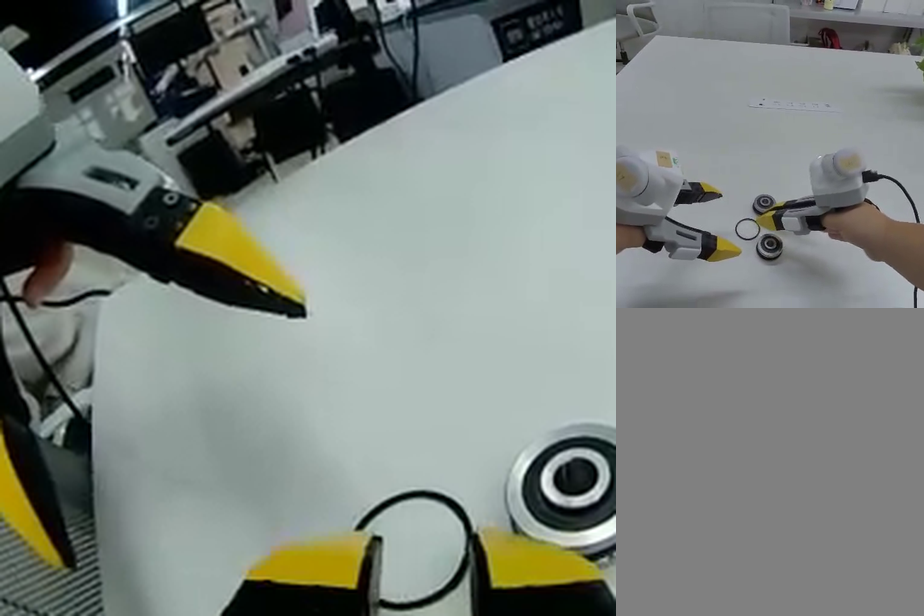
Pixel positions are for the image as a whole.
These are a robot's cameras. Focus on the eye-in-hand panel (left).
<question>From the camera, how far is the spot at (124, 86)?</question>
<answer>Around 4449 mm.</answer>
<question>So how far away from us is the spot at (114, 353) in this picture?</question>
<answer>Somewhere near 398 mm.</answer>
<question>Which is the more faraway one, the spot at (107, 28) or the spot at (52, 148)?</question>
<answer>The spot at (107, 28) is deeper.</answer>
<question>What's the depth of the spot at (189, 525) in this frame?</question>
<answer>It's about 208 mm away.</answer>
